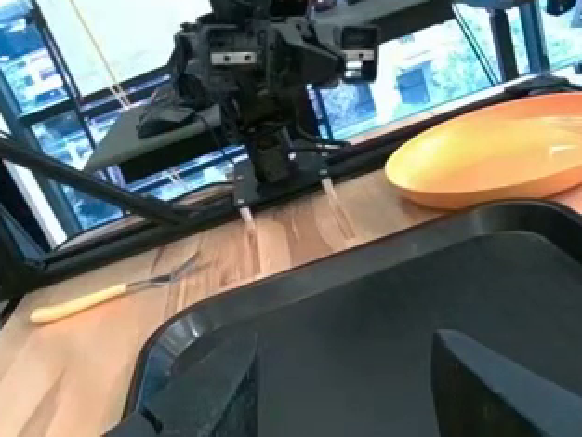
Camera-to-spot at pixel 577,322 range, in m? Leave out the unit.
0.371
Would the spot at pixel 525,199 be more than 0.9 m from the camera in this shot?
no
Estimate the camera's range to the spot at pixel 32,357. (Unit: m) Leave out the unit.
0.592
Is the distance from the camera to the spot at pixel 45,227 greater than the distance to the spot at pixel 218,430?
yes
So how far is the spot at pixel 77,346 from the spot at pixel 218,430, in m? Leave out the unit.
0.564
What's the depth to the spot at pixel 77,346, in m? Leave out the unit.
0.584
Tell me the distance between the camera and the spot at pixel 67,119. (Unit: m) Leave out the unit.
3.537
